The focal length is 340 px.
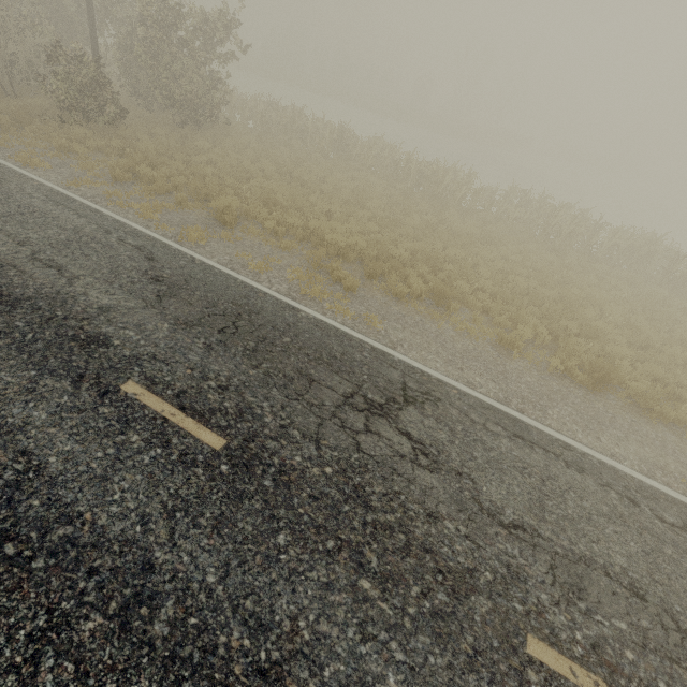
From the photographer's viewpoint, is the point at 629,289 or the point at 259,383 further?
the point at 629,289

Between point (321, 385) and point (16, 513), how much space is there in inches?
153

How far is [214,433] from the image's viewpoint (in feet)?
15.3

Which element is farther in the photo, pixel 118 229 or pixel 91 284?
pixel 118 229

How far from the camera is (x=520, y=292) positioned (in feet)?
36.7

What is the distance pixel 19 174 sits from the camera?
30.5 ft

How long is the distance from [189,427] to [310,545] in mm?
2197

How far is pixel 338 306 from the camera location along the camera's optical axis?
8.05 m

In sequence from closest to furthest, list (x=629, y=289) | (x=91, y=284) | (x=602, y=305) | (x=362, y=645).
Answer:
(x=362, y=645) < (x=91, y=284) < (x=602, y=305) < (x=629, y=289)

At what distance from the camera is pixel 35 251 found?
22.2ft

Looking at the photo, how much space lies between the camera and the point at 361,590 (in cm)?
367

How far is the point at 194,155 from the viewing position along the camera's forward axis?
47.3ft

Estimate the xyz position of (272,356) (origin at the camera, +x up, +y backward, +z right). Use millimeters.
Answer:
(-237, -6070, -1261)

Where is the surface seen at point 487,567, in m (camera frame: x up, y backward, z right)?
(-2.70, -4.14, 1.74)

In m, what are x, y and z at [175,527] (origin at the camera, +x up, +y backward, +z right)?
(-2.00, -3.73, -1.83)

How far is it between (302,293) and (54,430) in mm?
5240

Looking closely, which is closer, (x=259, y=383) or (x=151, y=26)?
(x=259, y=383)

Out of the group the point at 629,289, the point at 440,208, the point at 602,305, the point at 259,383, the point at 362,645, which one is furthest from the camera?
the point at 440,208

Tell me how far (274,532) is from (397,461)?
1972 mm

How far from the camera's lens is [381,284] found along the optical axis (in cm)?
936
